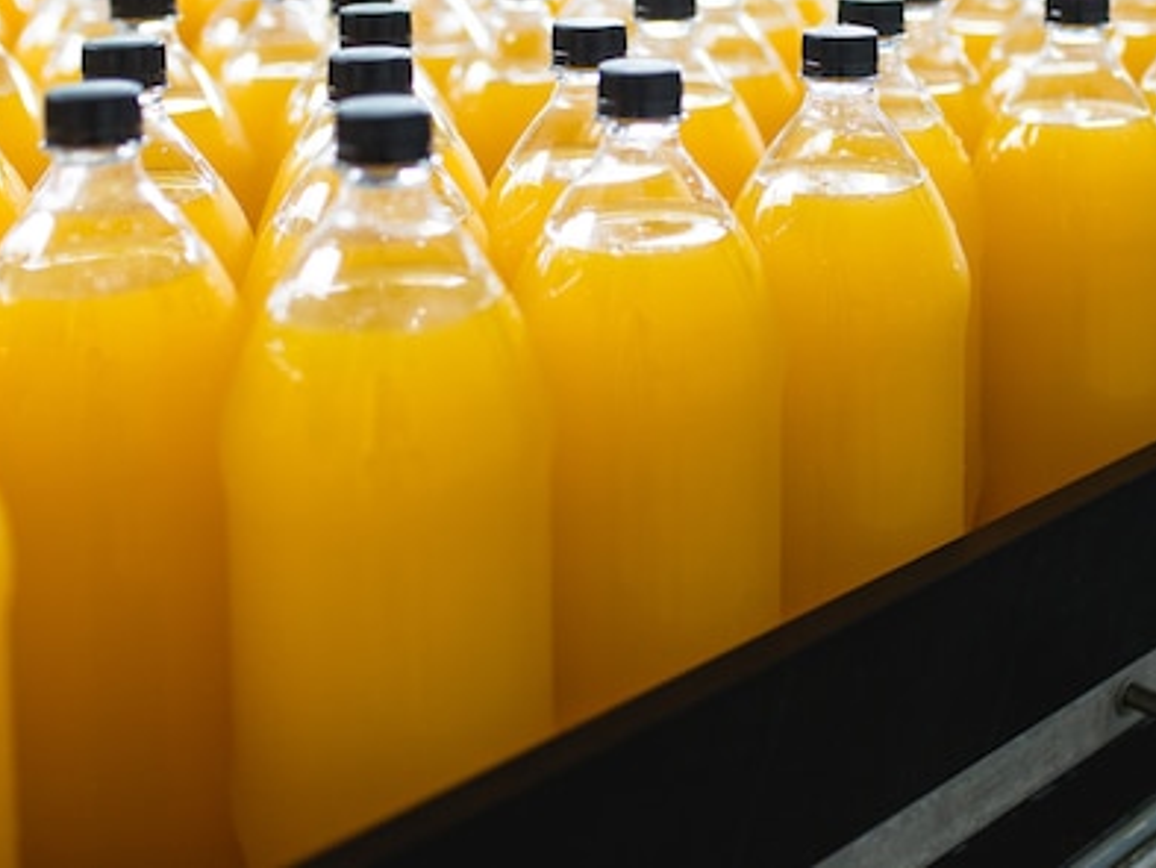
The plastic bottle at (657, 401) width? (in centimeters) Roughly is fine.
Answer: Roughly 8 cm.
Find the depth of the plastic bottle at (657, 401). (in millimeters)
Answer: Roughly 1025 mm.
